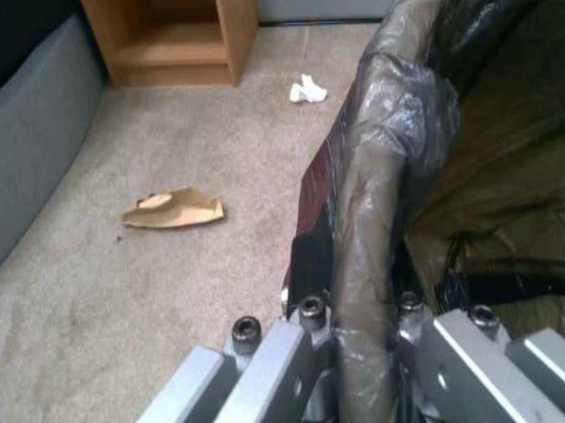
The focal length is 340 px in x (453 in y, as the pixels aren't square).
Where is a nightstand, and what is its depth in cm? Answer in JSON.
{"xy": [167, 23], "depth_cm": 106.9}
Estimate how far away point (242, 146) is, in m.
0.821
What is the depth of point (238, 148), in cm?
81.5
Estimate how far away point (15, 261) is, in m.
0.671
